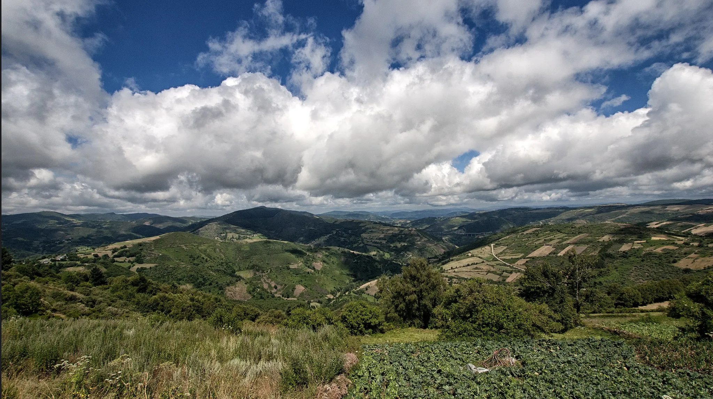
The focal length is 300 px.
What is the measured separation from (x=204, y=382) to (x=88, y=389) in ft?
11.9

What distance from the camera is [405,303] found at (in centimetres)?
4016

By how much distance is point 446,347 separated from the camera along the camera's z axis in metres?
19.2

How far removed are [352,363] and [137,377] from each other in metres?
9.05

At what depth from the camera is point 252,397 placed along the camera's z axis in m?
11.2

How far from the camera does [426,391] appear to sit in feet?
43.6

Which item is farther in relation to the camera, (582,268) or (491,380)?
(582,268)

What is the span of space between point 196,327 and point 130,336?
14.9 feet

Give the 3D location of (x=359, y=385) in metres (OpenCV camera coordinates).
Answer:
(0.16, 8.30, 13.57)

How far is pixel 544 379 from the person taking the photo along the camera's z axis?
1436 centimetres

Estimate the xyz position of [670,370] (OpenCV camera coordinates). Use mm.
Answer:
(15654, 8547, 15172)

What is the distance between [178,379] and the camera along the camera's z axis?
11.2 meters

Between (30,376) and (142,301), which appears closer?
(30,376)

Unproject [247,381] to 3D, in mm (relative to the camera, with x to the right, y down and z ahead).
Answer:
(-4196, 7014, 11758)

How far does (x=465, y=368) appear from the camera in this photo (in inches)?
616

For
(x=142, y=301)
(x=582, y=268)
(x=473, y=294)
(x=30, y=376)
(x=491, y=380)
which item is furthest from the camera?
(x=142, y=301)

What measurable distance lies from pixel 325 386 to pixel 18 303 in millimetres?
41920

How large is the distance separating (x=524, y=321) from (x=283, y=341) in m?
18.6

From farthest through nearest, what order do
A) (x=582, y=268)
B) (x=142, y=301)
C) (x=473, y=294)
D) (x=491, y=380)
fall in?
(x=142, y=301)
(x=582, y=268)
(x=473, y=294)
(x=491, y=380)

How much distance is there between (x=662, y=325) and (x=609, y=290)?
56.8 meters

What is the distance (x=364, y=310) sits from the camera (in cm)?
3228

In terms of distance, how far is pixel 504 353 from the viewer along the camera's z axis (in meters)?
17.3

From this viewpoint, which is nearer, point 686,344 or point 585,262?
point 686,344
